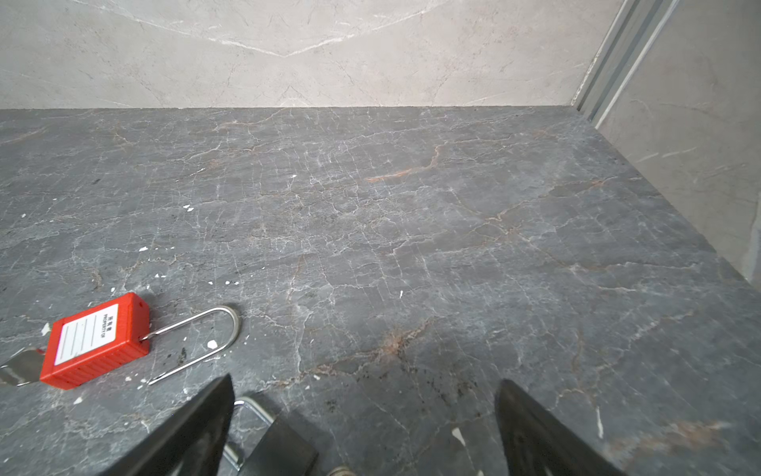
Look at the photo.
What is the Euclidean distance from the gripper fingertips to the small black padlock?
~7.8 centimetres
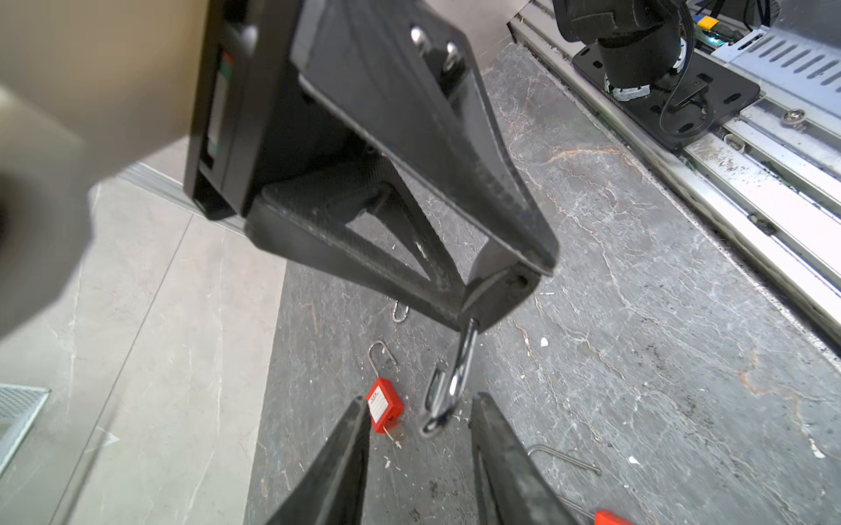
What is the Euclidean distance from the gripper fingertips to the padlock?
~29.3 centimetres
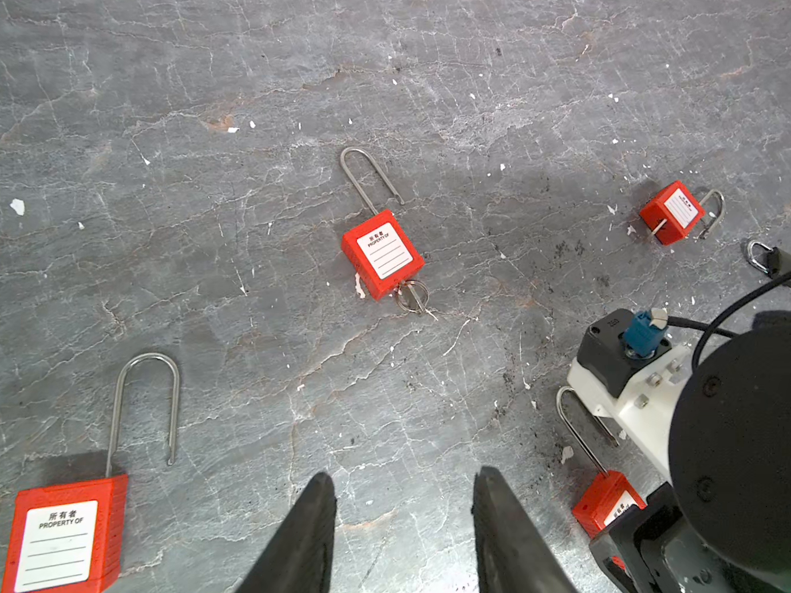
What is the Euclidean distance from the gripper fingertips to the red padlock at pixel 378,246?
~17.8 centimetres
